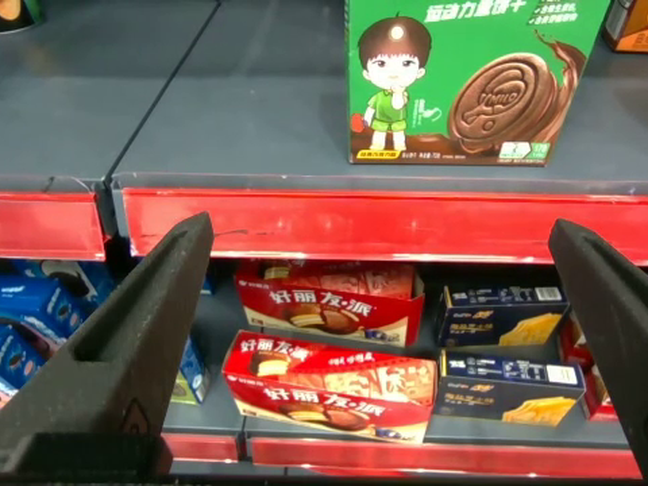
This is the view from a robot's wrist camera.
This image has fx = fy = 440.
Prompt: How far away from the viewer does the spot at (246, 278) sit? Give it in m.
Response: 0.574 meters

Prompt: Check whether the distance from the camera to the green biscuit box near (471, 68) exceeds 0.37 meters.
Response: nope

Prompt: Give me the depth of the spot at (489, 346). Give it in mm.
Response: 596 millimeters

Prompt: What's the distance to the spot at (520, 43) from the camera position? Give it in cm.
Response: 19.2 centimeters

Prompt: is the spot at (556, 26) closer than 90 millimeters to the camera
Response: nope

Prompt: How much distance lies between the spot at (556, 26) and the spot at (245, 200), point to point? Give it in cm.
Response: 18.0 centimeters

